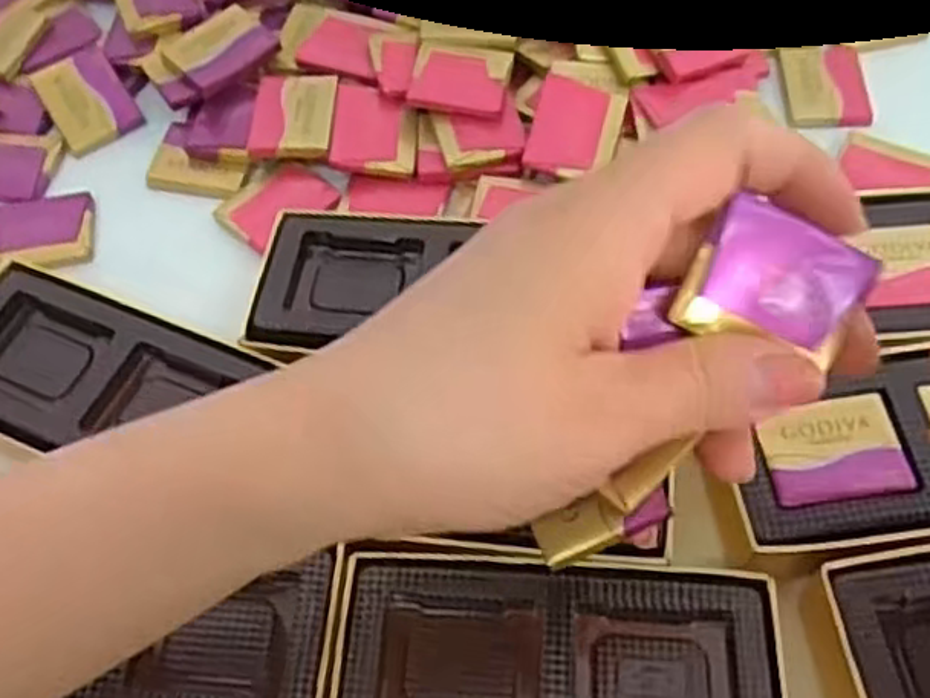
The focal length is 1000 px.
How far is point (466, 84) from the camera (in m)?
0.383
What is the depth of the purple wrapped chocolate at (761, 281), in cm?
22.7
